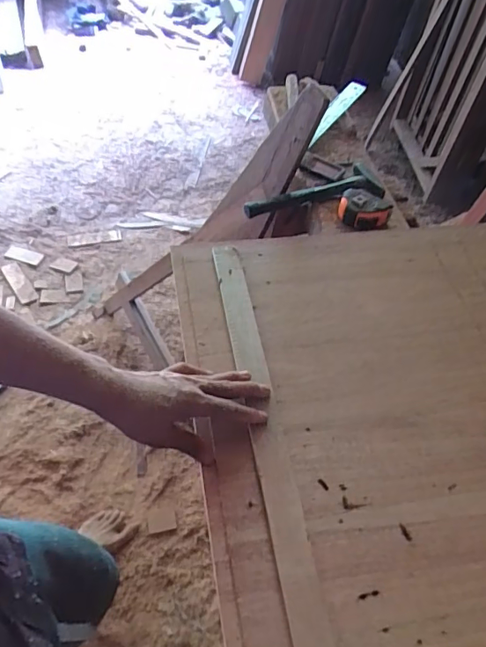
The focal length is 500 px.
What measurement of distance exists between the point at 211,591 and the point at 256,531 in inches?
30.01

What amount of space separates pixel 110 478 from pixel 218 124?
135.6cm

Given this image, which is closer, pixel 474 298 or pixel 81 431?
pixel 474 298

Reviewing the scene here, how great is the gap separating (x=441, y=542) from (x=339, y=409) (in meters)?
0.167

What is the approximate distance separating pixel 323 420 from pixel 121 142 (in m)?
1.643

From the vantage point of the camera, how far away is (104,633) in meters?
1.087

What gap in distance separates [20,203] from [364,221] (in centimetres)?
136.8

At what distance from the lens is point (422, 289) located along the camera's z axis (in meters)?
0.685

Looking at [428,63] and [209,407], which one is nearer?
[209,407]

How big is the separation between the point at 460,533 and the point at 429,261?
0.369m

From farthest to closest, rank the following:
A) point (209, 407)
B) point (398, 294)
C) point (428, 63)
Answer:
point (428, 63) > point (398, 294) > point (209, 407)

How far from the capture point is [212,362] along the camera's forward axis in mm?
602

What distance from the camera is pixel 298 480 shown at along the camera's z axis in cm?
51.9

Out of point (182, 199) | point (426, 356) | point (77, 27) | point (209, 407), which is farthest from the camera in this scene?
point (77, 27)

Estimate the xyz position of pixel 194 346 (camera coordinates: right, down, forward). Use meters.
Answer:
(-0.061, 0.029, 0.620)

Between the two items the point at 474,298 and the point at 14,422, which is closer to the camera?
the point at 474,298

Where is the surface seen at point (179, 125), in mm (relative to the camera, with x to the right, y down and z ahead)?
(-247, -768, 1929)

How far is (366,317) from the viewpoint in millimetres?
656

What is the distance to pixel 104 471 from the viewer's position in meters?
1.282

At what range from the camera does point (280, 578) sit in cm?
45.1

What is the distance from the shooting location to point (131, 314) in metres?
1.394

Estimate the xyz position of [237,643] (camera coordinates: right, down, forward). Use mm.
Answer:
(-5, 278, 432)

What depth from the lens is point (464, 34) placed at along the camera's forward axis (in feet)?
4.639
